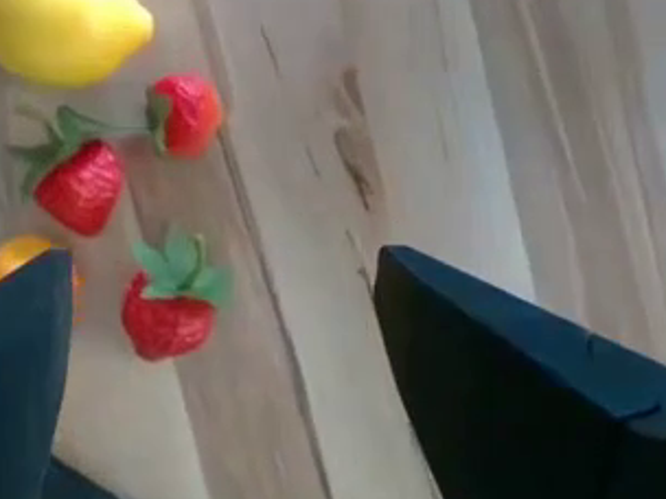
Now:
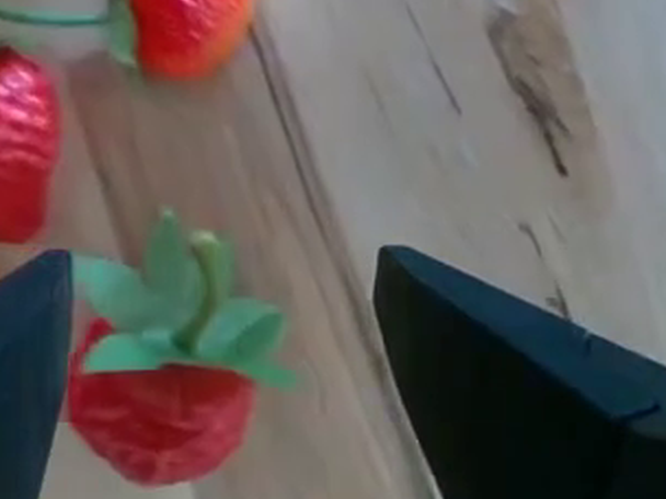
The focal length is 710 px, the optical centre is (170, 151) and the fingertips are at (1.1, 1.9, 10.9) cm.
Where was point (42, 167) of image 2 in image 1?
[114, 199]
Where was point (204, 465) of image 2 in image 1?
[187, 348]
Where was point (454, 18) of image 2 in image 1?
[319, 130]
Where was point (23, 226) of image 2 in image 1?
[97, 228]
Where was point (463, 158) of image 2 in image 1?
[319, 199]
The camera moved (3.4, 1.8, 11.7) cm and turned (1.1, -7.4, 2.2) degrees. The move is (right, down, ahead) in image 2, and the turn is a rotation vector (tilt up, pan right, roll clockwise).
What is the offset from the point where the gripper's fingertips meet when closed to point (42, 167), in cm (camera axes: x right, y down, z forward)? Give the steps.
Same point in image 1: (114, 199)
Lens distortion: small
With the camera's turn undone = (114, 199) rotated by (-1.1, 7.4, -2.2) degrees = (208, 213)
Parallax in x = 208 − 42 = 166 px
Pixels from centre = 208 − 170 = 38 px
Depth = (focal length × move right − pixels from centre × move ahead) ÷ parallax = (710 × 3.4 − 38 × 11.7) ÷ 166 = (2414 − 444.6) ÷ 166 = 1969.4 ÷ 166 = 11.9 cm
Right of the camera = (x − centre x) × depth ÷ focal length = (42 − 170) × 11.9 ÷ 710 = -2.1 cm
Down from the camera = (y − centre y) × depth ÷ focal length = (167 − 151) × 11.9 ÷ 710 = 0.3 cm
From the fingertips = (right, down, depth) − fingertips = (-2.1, 0.3, 11.9) − (1.1, 1.9, 10.9) = (-3.2, -1.6, 1.0) cm
Between the fingers? maybe
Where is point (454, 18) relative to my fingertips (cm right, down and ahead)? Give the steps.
Same point in image 1: (319, 130)
Lens distortion: small
With the camera's turn undone = (319, 130) rotated by (-1.1, 7.4, -2.2) degrees = (417, 135)
Parallax in y = 135 − 18 = 117 px
Pixels from centre = 135 − 151 = -16 px
Depth = (focal length × move down − pixels from centre × move ahead) ÷ parallax = (710 × 1.8 − (-16) × 11.7) ÷ 117 = (1278 − (-187.2)) ÷ 117 = 1465.2 ÷ 117 = 12.5 cm
Right of the camera = (x − centre x) × depth ÷ focal length = (454 − 170) × 12.5 ÷ 710 = 5.0 cm
Down from the camera = (y − centre y) × depth ÷ focal length = (18 − 151) × 12.5 ÷ 710 = -2.3 cm
From the fingertips = (right, down, depth) − fingertips = (5.0, -2.3, 12.5) − (1.1, 1.9, 10.9) = (3.9, -4.2, 1.6) cm
Between the fingers? no
